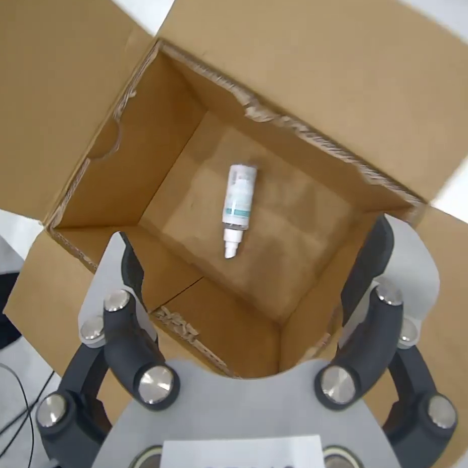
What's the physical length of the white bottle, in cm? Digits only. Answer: 13.7
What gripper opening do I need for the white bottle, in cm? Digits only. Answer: 3.9
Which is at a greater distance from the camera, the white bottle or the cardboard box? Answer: white bottle
